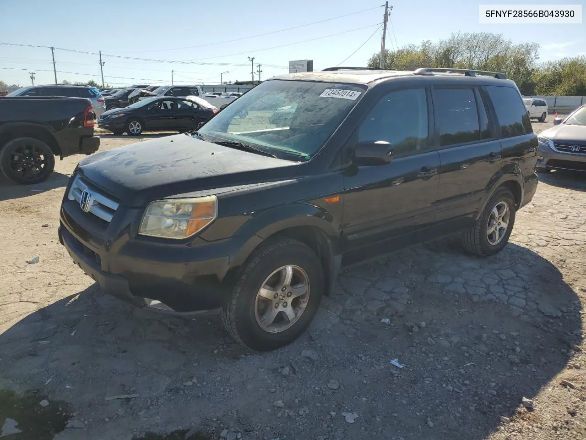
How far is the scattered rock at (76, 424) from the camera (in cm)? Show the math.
Endpoints: (66, 425), (84, 425)
Actual size ≈ 10.1 cm
Size in pixels = 84 − 66 = 18 px
Focal length ≈ 440 px
Distance = focal length × actual size / size in pixels = 440 × 10.1 / 18 = 246.9 cm
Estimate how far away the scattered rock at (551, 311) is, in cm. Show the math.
Endpoints: (537, 306), (561, 315)
Actual size ≈ 22.4 cm
Size in pixels = √((561 − 537)² + (315 − 306)²) = 26 px
Distance = focal length × actual size / size in pixels = 440 × 22.4 / 26 = 379.1 cm
